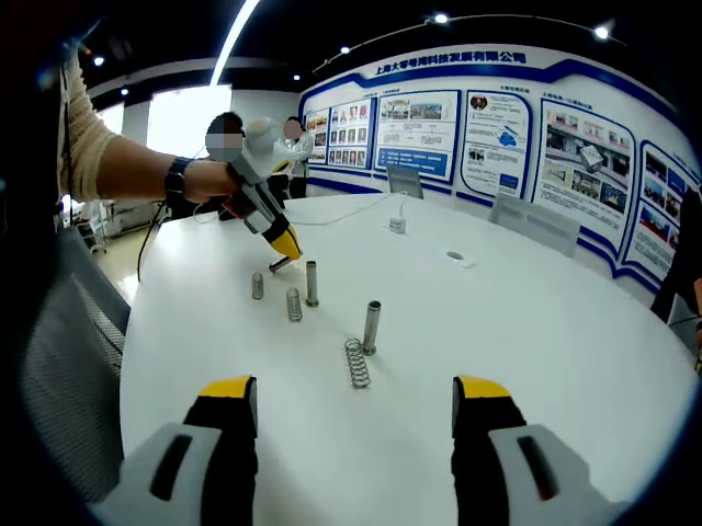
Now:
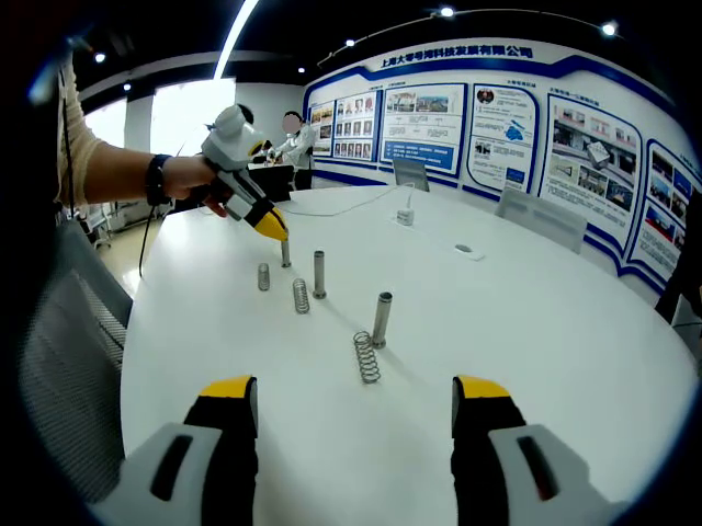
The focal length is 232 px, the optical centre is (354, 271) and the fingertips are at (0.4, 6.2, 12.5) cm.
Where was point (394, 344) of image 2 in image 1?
[384, 351]
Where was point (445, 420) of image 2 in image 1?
[437, 423]
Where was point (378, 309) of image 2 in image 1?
[368, 317]
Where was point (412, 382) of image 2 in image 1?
[403, 388]
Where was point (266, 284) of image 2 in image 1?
[260, 293]
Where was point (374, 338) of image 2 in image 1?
[365, 345]
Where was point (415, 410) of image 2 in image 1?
[405, 414]
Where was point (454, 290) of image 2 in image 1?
[445, 298]
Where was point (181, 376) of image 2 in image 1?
[179, 380]
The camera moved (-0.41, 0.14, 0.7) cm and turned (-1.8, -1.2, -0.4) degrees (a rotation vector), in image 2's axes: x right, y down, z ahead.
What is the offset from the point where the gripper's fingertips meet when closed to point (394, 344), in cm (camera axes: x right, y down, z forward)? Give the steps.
Match in image 1: (384, 351)
Lens distortion: small
Corrected for the turn = (384, 351) rotated by (1.8, 1.2, 0.4) degrees = (388, 343)
Parallax in x = 388 - 394 = -6 px, too small to triangulate
Depth ≈ 21.6 cm
Right of the camera ≈ 3.8 cm
Down from the camera ≈ 7.2 cm
From the fingertips = (right, down, depth) - fingertips = (3.8, 7.2, 21.6) - (0.4, 6.2, 12.5) = (3.4, 1.0, 9.1) cm
Between the fingers? no
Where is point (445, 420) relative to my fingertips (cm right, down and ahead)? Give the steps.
Match in image 1: (437, 423)
Lens distortion: too large to triangulate
Depth ≈ 14.3 cm
Right of the camera ≈ 7.1 cm
Down from the camera ≈ 11.6 cm
From the fingertips = (right, down, depth) - fingertips = (7.1, 11.6, 14.3) - (0.4, 6.2, 12.5) = (6.7, 5.4, 1.8) cm
Between the fingers? no
